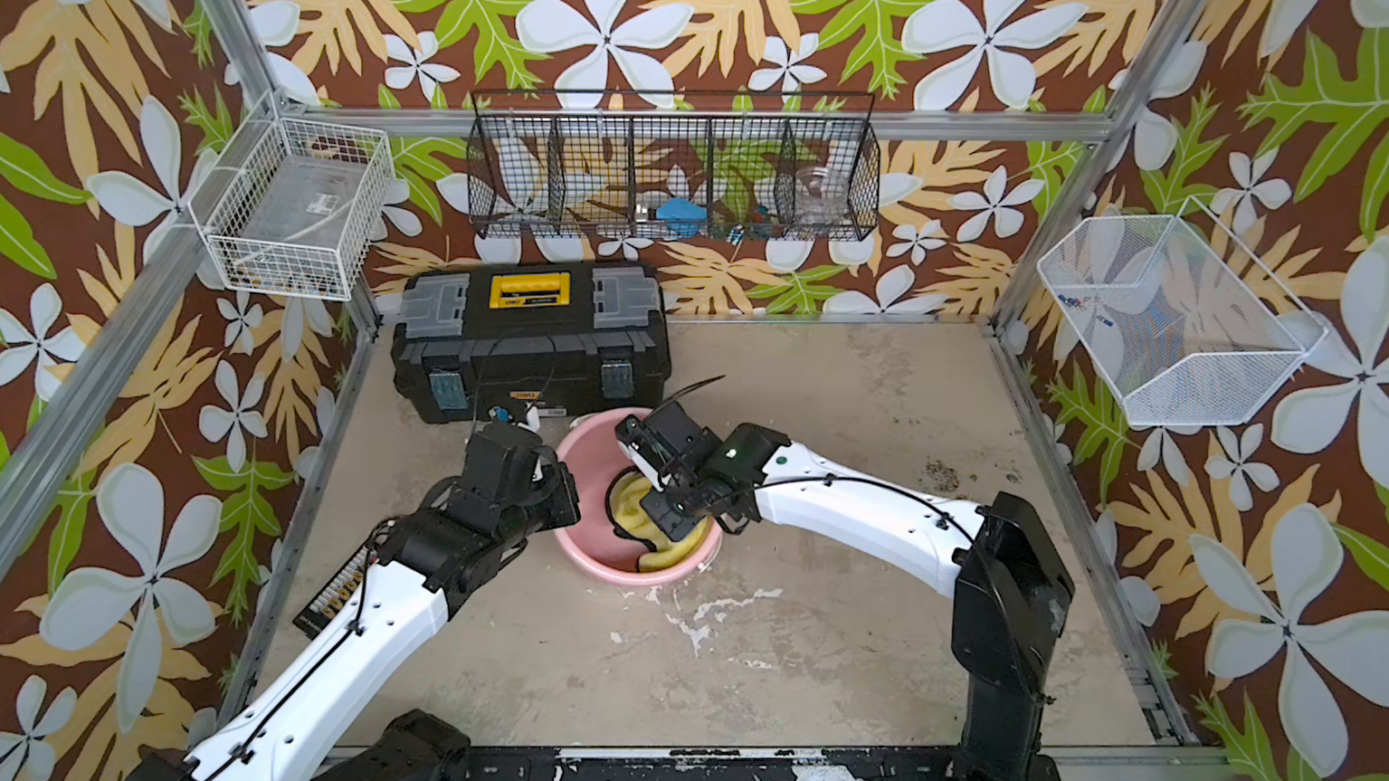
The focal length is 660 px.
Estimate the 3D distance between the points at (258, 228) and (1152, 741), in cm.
126.6
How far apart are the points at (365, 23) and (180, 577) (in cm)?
71.6
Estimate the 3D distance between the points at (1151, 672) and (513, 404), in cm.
96.3
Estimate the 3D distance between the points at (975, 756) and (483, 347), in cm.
75.9
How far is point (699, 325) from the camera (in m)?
1.239
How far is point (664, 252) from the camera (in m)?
1.160
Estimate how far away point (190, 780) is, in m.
0.400
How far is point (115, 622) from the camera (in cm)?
67.1
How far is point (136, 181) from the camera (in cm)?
70.2
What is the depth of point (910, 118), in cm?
95.8
